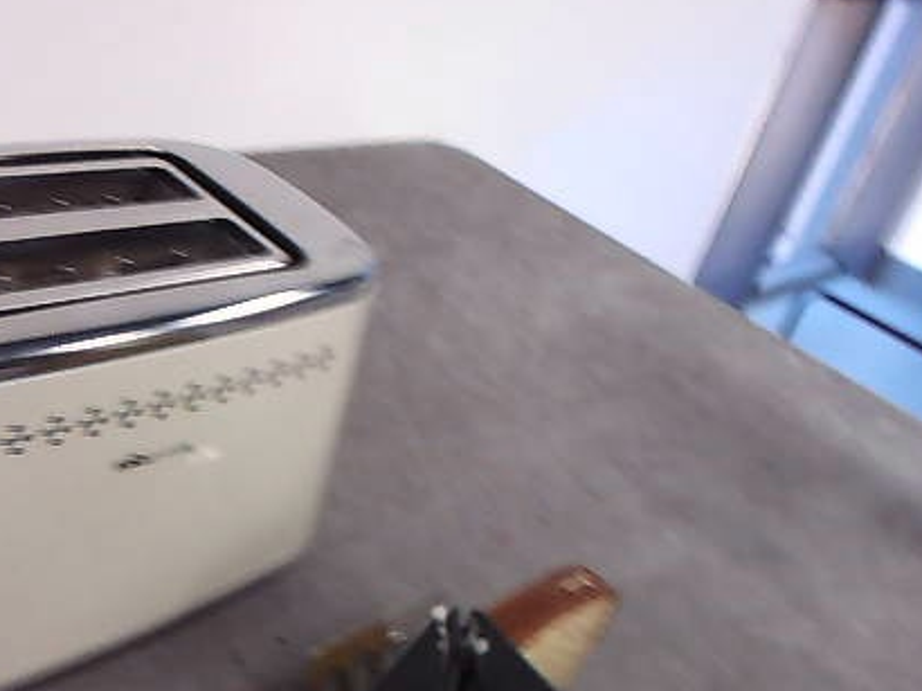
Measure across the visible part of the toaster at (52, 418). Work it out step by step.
Actual size ~ 22.2 cm
Edges: (47, 144), (57, 669)
Apparent size = sqrt((57 - 47)**2 + (669 - 144)**2) = 525 px
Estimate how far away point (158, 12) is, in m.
0.828
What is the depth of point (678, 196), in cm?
160.0
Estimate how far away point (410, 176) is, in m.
1.015
